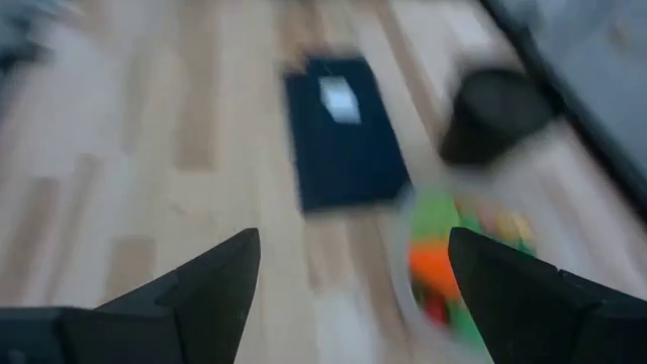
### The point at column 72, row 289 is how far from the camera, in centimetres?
27.6 cm

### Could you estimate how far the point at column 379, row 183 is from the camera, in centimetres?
36.1 cm

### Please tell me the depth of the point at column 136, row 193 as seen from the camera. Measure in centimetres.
33.2 cm

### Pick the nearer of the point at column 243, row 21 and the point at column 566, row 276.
the point at column 566, row 276

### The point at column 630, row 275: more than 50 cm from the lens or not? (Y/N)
N

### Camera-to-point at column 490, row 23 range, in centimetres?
61.2 cm

